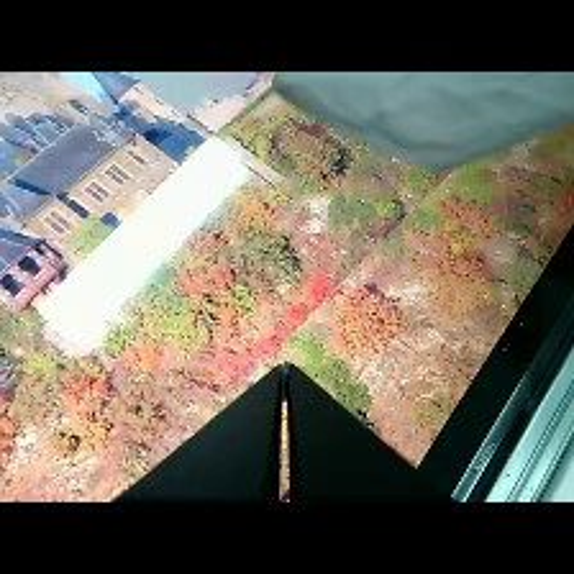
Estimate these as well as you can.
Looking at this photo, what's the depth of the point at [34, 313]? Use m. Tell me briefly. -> The depth is 0.509 m.
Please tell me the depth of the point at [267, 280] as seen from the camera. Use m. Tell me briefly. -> I'd estimate 0.541 m.
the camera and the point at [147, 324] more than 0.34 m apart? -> Yes
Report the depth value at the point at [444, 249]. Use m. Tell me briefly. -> 0.574 m.
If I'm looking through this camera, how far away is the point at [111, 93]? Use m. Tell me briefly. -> Looks like 0.585 m.
